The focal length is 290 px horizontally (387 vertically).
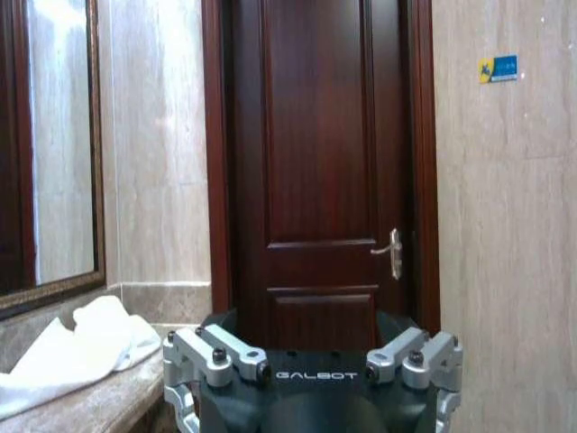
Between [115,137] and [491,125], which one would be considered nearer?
[491,125]

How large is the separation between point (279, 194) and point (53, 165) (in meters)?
0.871

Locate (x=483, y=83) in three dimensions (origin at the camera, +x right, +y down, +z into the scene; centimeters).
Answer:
(64.9, -34.3, 100.5)

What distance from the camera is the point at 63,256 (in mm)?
1126

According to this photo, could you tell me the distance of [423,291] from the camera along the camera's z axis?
39.80 inches

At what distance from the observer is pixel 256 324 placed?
3.868 feet

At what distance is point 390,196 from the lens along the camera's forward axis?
1.126 m

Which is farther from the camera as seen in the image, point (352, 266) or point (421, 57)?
point (352, 266)

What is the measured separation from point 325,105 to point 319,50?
163mm

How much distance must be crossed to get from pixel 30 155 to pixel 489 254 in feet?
5.615

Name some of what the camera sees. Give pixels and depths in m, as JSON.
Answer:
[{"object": "towel", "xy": [77, 351], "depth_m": 0.781}]

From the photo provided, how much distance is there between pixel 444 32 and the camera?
3.347 feet

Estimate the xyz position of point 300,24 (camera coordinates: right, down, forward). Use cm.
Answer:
(2.8, -56.8, 115.9)

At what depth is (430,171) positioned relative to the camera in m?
1.004

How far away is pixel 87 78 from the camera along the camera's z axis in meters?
1.011

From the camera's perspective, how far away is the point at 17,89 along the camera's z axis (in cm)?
114.1

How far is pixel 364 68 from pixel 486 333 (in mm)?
834
